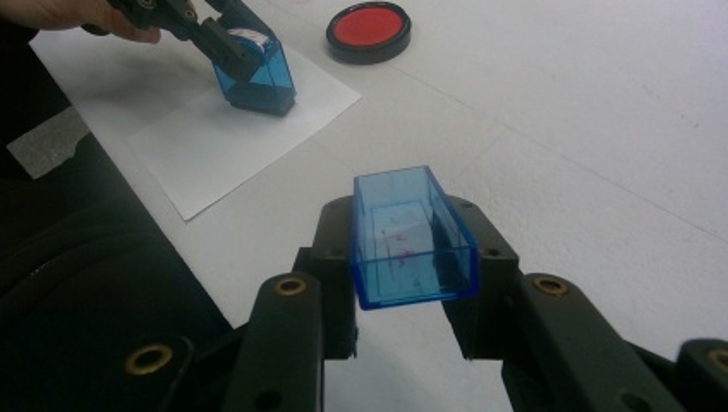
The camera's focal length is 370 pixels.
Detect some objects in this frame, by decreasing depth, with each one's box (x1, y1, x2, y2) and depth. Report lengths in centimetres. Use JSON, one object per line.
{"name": "white paper sheet", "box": [33, 31, 359, 220], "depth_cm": 29.9}
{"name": "red ink pad", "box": [326, 2, 412, 64], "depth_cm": 29.6}

